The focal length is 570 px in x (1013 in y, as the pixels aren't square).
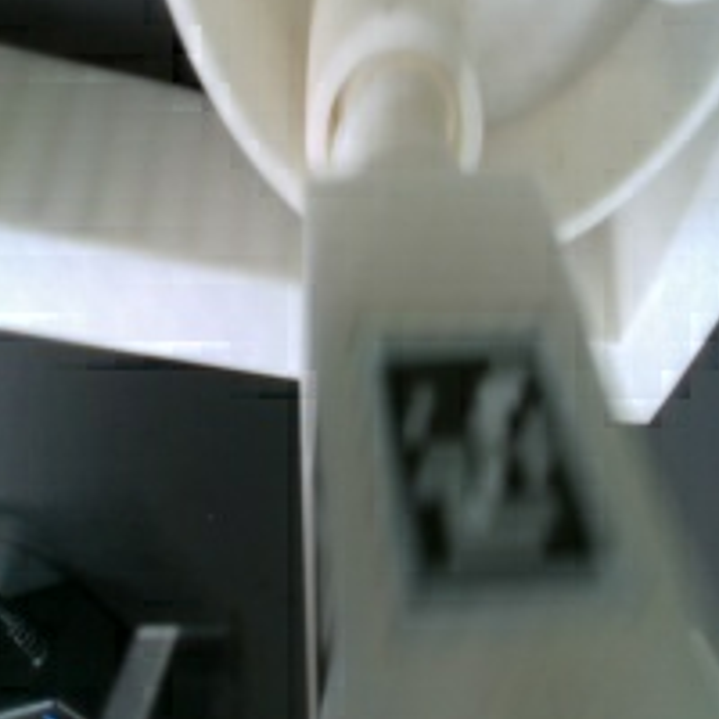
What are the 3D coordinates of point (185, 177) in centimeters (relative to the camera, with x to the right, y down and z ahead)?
(-3.7, -2.2, 12.4)

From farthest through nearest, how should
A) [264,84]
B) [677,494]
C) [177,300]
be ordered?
[677,494] > [177,300] > [264,84]

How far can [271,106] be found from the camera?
4.04 inches

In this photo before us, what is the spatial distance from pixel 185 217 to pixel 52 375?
9.7 centimetres

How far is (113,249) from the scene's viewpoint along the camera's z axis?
0.382 feet

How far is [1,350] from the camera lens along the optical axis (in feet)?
0.604

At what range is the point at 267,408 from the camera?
0.199m

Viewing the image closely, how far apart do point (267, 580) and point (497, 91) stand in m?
0.182

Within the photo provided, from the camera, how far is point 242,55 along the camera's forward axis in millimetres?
99

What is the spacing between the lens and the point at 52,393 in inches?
7.68

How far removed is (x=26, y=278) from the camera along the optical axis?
0.120 m

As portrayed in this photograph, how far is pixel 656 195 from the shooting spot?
0.394 feet

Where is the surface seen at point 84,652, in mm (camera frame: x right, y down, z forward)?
(-125, 75, 264)

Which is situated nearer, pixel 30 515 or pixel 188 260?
pixel 188 260

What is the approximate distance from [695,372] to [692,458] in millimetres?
34

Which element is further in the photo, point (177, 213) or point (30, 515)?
point (30, 515)

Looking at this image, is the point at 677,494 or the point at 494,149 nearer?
the point at 494,149

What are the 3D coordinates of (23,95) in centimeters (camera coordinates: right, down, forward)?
(-7.2, -3.2, 12.4)

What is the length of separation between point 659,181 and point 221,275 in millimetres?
93

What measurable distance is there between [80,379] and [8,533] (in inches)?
3.26

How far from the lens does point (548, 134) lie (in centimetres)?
12.0

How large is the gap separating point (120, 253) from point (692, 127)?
10.9 cm

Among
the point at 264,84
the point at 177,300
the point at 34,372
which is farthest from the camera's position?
the point at 34,372
